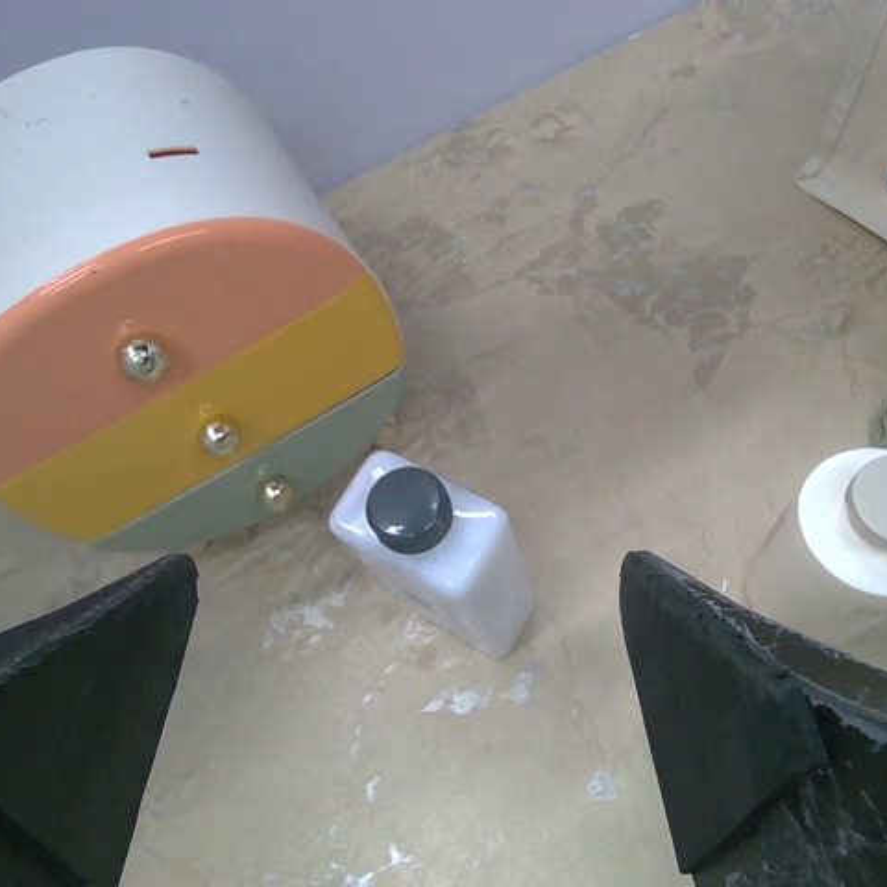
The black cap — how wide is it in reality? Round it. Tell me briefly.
Best guess: 4 cm.
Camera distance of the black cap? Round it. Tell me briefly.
Looks like 30 cm.
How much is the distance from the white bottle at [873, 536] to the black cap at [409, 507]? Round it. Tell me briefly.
Roughly 19 cm in a straight line.
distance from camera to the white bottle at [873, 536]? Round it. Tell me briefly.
Depth: 29 cm.
